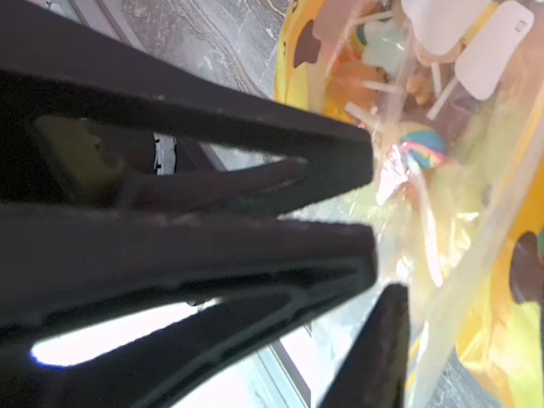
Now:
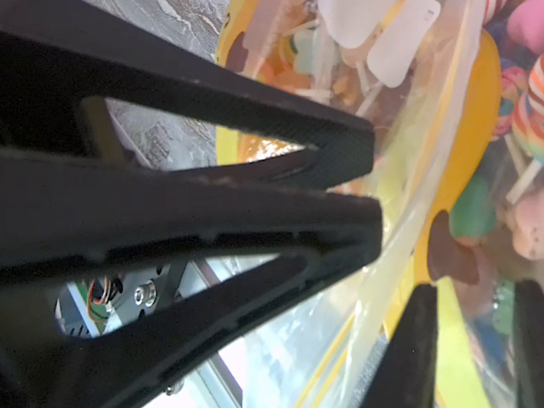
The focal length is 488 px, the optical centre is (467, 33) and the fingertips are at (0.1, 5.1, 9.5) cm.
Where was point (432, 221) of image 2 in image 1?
[515, 242]
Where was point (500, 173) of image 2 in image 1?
out of view
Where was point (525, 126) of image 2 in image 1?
out of view
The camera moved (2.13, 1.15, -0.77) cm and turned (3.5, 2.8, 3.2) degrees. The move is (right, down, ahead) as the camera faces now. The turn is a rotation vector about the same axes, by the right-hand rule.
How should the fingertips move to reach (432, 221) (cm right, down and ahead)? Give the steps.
Match in image 1: (515, 242)
Lens distortion: small
Without the rotation = (515, 242) rotated by (-3.5, -2.8, -3.2) degrees = (505, 275)
Shift in x = 505 - 432 = 73 px
Pixels from centre = 505 - 467 = 38 px
Depth = (focal length * move right - pixels from centre * move ahead) / shift = (488 * 2.13 - 38 * (-0.77)) / 73 = (1039.44 - (-29.26)) / 73 = 1068.7 / 73 = 14.6 cm
Right of the camera ~ -1.1 cm
Down from the camera ~ 5.3 cm
From the fingertips = (right, down, depth) - fingertips = (-1.1, 5.3, 14.6) - (0.1, 5.1, 9.5) = (-1.2, 0.2, 5.1) cm
Between the fingers? no
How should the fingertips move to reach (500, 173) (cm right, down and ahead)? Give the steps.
Match in image 1: out of view, so can't triangulate
Depth by eye ~ 14.9 cm
Right of the camera ~ 1.0 cm
Down from the camera ~ 4.0 cm
From the fingertips = (right, down, depth) - fingertips = (1.0, 4.0, 14.9) - (0.1, 5.1, 9.5) = (0.9, -1.1, 5.4) cm
Between the fingers? no
